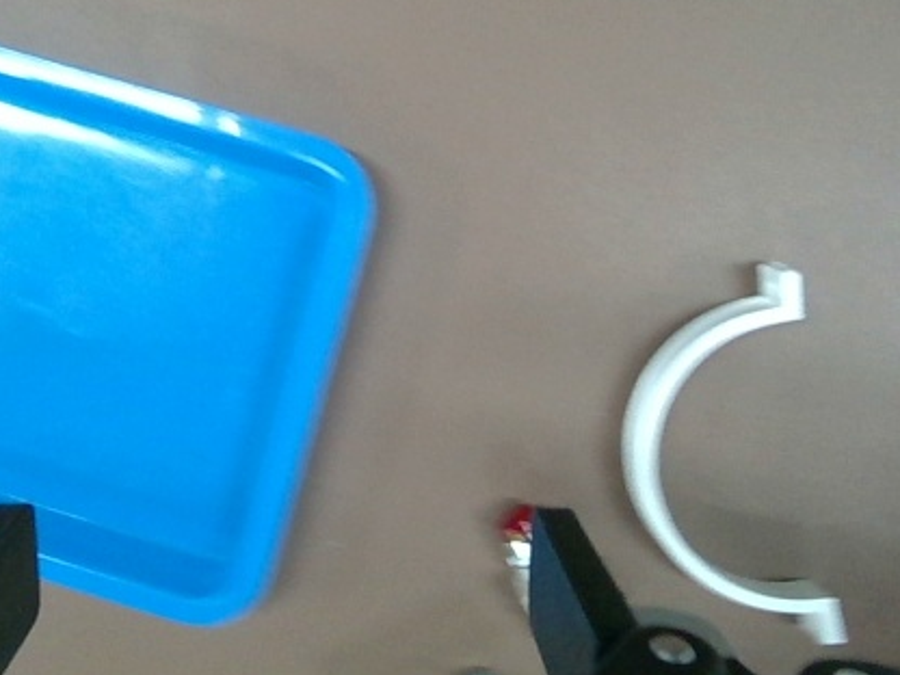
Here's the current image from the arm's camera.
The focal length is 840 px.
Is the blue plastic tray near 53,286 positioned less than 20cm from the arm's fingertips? nope
